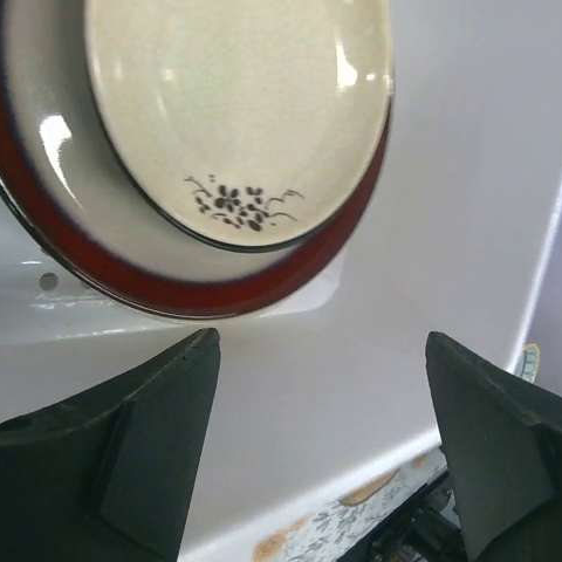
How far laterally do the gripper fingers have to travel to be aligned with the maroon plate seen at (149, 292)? left 76 millimeters
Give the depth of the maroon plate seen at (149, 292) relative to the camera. 199 millimeters
